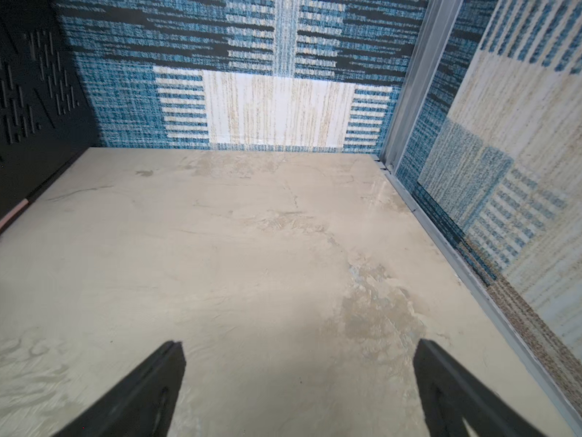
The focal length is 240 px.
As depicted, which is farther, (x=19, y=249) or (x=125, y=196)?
(x=125, y=196)

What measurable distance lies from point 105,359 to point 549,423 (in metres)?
0.335

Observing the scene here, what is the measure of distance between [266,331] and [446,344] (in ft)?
0.530

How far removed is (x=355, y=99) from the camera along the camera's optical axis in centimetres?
44.3

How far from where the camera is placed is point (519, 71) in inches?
10.52

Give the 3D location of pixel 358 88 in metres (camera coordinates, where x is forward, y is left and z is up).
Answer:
(0.433, -0.122, 0.217)

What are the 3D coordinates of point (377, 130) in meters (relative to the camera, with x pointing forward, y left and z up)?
(0.484, -0.173, 0.163)

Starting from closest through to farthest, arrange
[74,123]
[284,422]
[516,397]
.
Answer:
[284,422] → [516,397] → [74,123]

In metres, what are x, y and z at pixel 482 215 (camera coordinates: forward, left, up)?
(0.321, -0.258, 0.004)

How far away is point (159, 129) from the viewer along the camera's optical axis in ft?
1.410

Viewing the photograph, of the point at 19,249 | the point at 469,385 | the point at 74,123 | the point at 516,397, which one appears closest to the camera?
the point at 469,385

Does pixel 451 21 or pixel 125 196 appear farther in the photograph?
pixel 451 21

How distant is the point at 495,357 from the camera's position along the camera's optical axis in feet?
0.694

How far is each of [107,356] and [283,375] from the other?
0.432ft

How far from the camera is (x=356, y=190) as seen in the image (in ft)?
1.247

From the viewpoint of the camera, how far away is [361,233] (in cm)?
31.0

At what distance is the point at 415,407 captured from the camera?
18.0 centimetres

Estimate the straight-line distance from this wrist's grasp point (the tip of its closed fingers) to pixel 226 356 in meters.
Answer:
0.123

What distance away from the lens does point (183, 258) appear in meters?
0.257

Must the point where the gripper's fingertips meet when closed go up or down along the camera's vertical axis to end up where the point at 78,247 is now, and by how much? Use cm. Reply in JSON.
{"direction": "up", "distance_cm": 2.3}

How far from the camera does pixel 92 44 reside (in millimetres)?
352

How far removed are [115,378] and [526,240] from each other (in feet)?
1.339

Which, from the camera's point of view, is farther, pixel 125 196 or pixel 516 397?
pixel 125 196

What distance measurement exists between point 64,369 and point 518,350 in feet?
1.212

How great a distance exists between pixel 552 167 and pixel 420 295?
182 millimetres

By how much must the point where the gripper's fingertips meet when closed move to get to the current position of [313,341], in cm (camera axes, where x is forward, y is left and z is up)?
(11.3, -1.5, -4.7)

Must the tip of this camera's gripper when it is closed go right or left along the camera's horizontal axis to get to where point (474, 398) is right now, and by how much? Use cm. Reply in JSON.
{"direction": "right", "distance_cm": 4.6}
